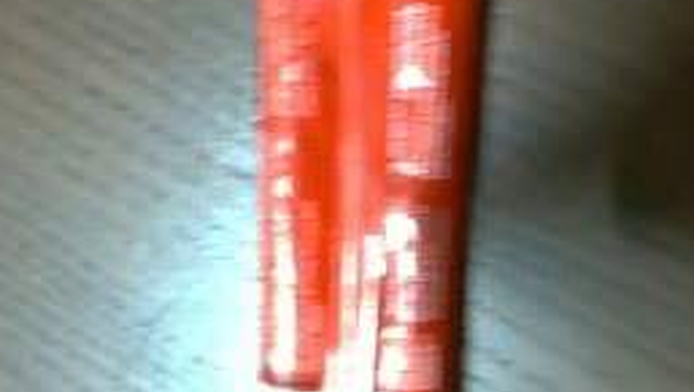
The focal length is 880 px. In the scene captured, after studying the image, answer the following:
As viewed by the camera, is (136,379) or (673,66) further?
(136,379)

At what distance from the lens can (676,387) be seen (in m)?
0.124

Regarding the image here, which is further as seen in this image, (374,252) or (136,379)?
(136,379)

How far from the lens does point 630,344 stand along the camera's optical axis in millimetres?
124

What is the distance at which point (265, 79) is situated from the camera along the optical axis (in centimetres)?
12.3

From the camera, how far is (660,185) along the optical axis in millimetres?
117

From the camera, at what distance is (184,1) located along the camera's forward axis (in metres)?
0.130

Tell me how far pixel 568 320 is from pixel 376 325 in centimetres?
2.8

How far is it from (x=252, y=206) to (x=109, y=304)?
3.3 centimetres

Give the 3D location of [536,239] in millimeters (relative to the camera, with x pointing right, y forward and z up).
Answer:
(27, 124, -6)

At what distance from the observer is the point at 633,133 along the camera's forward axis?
116mm

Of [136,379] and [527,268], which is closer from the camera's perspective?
[527,268]

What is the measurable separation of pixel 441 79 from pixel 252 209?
0.037m

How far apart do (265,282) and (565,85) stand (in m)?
0.052

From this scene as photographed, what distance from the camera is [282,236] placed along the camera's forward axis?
12.7 cm

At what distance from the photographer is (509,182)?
123 millimetres

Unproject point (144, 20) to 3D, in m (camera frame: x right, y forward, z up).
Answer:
(-0.031, 0.133, 0.027)

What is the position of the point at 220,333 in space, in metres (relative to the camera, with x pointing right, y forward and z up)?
(-0.021, 0.144, -0.022)

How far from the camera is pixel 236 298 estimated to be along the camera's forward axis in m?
0.141

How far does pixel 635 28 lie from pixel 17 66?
9.5cm
